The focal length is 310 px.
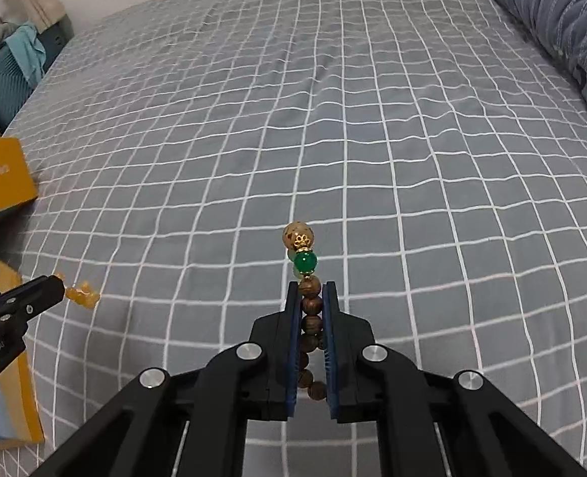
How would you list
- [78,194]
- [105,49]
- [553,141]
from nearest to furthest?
[553,141], [78,194], [105,49]

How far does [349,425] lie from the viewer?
0.188 metres

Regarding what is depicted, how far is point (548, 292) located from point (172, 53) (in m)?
0.782

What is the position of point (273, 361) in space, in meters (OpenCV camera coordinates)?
(-0.005, 0.031, 0.075)

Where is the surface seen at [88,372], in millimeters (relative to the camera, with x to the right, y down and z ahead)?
(-201, 134, 233)

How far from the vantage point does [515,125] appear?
30.9 centimetres

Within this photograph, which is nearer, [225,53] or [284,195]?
[284,195]

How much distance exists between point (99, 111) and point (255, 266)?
0.523m

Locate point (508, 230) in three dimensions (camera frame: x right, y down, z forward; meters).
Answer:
(0.199, -0.004, 0.237)

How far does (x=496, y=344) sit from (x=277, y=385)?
20.9 centimetres

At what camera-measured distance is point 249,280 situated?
10.29 inches

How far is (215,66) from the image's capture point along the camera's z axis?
0.493 m

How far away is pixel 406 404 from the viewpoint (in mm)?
54

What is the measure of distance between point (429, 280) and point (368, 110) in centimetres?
23.9

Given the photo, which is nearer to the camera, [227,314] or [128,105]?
[227,314]

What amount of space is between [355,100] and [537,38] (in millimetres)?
487

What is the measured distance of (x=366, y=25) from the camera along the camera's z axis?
49.9cm

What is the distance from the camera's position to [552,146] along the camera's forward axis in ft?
0.912

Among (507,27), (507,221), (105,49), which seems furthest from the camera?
(105,49)

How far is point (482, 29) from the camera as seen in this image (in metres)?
0.451

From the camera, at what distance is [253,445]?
190 millimetres

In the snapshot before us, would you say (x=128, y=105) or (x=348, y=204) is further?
(x=128, y=105)

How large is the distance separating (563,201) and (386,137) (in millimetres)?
219
